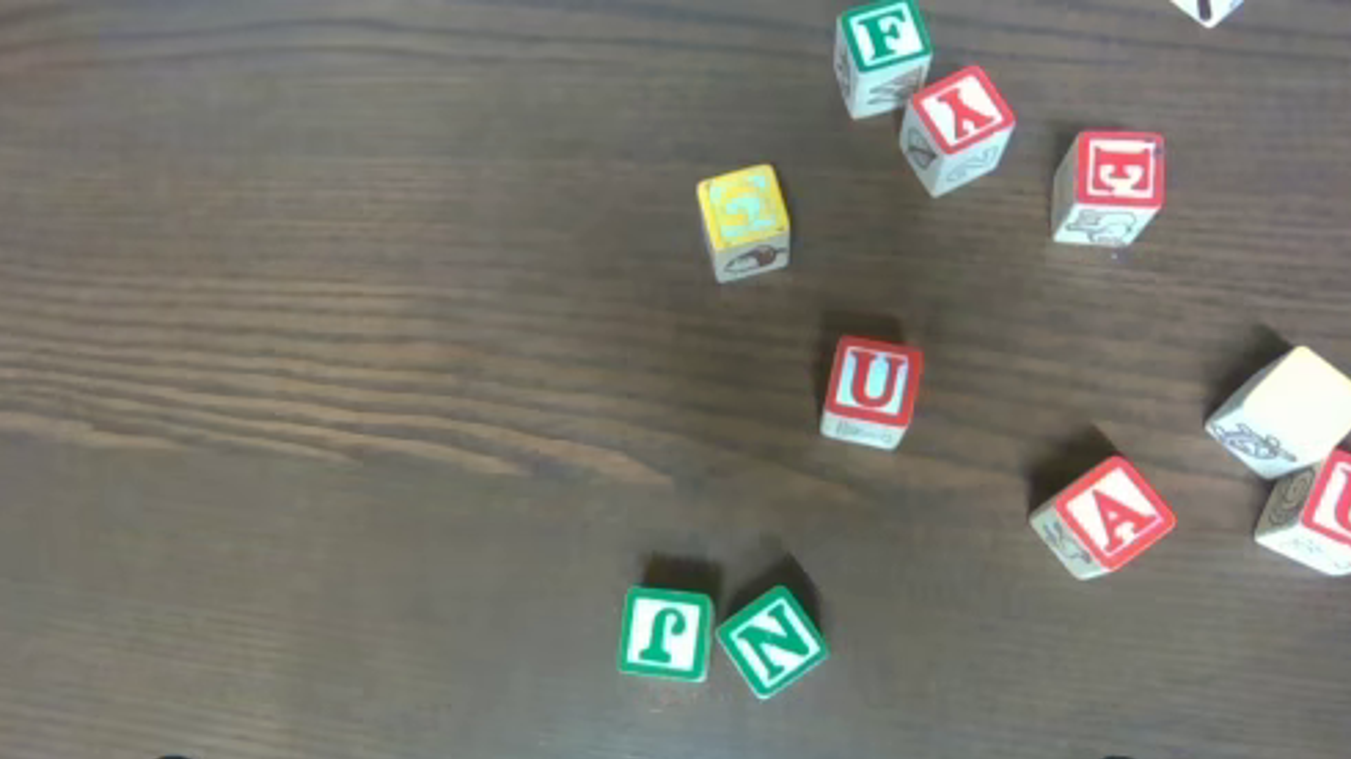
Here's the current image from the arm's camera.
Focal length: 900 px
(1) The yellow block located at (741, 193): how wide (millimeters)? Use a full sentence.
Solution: The width of the yellow block located at (741, 193) is 29 mm.
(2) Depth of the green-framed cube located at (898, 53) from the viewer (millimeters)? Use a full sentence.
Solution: The camera depth at the green-framed cube located at (898, 53) is 346 mm.
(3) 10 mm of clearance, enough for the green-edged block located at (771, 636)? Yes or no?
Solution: No.
